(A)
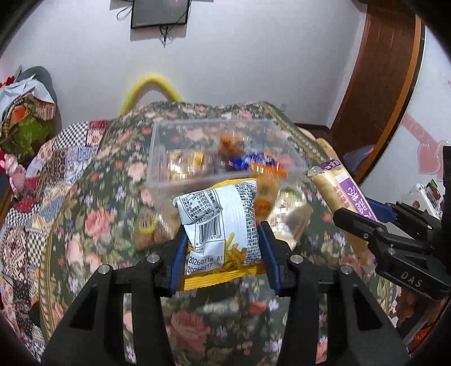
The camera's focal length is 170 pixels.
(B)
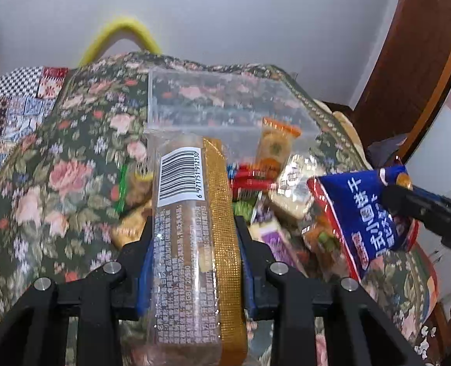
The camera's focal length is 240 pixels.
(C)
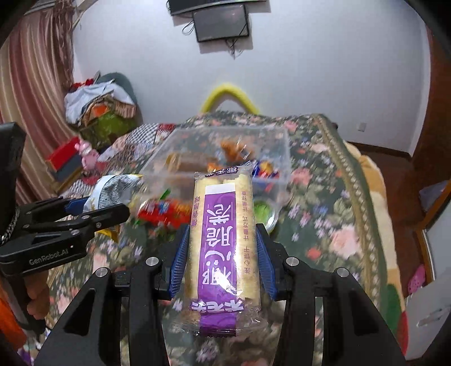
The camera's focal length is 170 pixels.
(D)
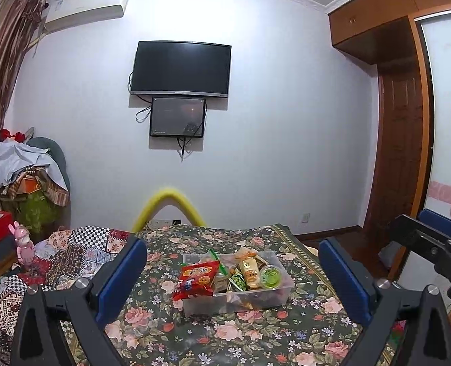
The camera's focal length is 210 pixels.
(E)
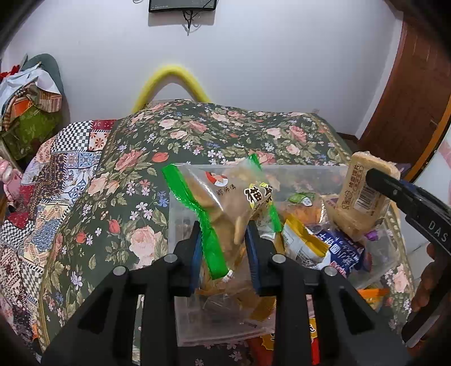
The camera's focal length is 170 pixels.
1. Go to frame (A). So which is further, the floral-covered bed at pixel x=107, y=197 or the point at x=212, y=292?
The floral-covered bed at pixel x=107, y=197.
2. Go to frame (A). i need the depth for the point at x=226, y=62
It's 1.163 m away.
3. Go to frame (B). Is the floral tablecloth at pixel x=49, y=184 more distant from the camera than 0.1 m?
Yes.
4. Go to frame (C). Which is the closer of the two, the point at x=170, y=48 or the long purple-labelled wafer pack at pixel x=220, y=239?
the long purple-labelled wafer pack at pixel x=220, y=239
